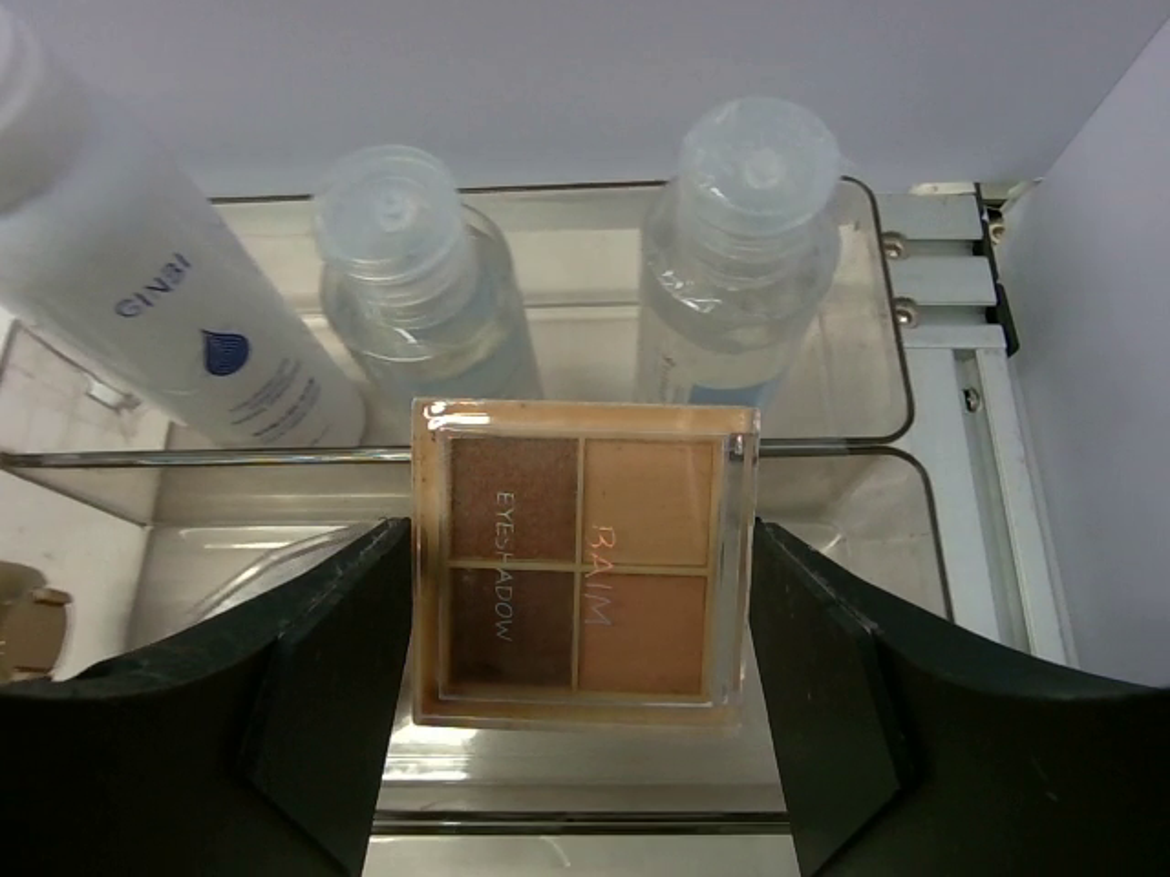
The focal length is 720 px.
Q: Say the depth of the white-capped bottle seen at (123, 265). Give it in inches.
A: 5.1 in
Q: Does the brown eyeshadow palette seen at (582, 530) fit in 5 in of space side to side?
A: Yep
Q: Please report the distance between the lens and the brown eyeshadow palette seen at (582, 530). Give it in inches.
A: 5.5 in
